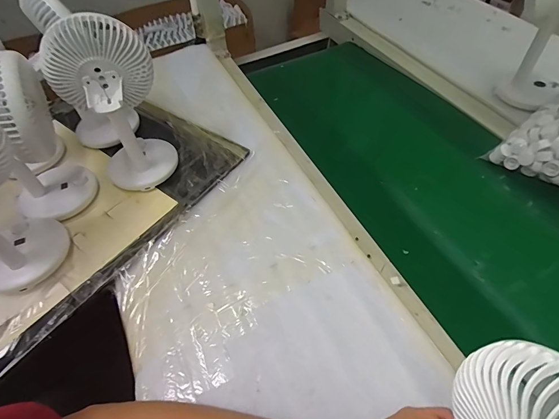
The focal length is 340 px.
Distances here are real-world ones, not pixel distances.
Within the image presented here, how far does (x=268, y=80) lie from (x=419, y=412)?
0.692 m

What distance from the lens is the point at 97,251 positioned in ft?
1.572

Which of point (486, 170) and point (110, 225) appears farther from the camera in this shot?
point (486, 170)

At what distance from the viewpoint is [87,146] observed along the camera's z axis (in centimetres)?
62.0

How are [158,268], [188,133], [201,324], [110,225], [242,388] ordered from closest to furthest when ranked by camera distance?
[242,388] < [201,324] < [158,268] < [110,225] < [188,133]

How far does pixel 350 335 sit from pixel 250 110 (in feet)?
1.520

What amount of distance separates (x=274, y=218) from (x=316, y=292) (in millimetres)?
129

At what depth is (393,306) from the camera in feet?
1.354

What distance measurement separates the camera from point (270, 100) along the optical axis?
2.373 ft

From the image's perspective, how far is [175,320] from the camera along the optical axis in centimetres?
42.1

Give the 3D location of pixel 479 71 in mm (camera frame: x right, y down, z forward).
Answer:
(428, -295, 733)

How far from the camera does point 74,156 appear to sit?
621mm

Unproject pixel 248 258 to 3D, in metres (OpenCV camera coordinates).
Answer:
(-0.042, 0.066, 0.467)

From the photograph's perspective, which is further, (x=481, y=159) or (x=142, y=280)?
(x=481, y=159)

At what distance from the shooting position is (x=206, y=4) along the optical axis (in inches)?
29.75

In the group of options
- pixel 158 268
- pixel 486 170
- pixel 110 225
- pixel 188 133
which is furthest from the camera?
pixel 188 133

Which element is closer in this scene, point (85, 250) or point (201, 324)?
point (201, 324)

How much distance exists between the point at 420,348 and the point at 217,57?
0.765 metres

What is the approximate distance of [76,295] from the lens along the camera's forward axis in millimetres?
437

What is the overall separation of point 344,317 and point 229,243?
0.605 feet

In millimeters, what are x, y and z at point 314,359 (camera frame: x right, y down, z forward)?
(38, 166, 381)

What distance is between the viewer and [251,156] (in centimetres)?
59.4

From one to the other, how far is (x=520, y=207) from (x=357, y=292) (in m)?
0.336
